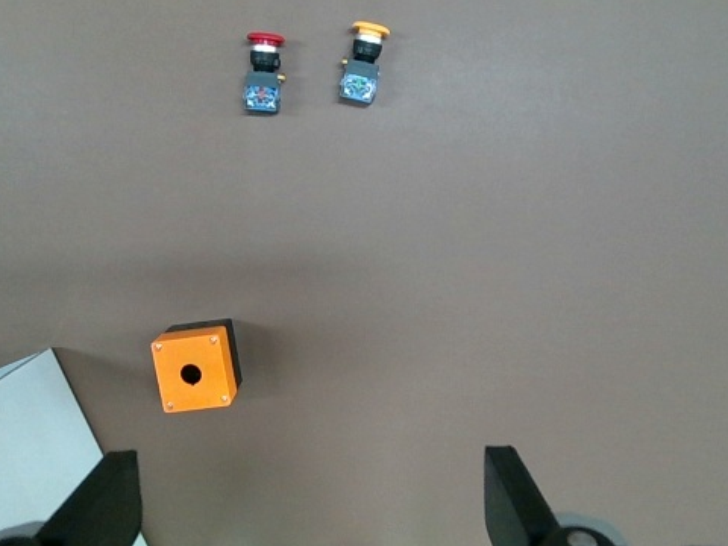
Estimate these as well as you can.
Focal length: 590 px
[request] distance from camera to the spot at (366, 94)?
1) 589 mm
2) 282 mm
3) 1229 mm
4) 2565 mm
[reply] 1) 589 mm
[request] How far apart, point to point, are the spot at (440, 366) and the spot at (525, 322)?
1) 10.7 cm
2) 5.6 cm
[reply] 1) 10.7 cm
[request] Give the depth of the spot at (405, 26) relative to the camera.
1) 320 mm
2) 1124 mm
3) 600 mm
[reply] 3) 600 mm
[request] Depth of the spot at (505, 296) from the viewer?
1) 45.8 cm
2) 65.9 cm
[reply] 2) 65.9 cm
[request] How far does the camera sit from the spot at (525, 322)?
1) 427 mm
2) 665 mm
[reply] 2) 665 mm
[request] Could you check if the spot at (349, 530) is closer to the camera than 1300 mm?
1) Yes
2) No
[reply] 1) Yes
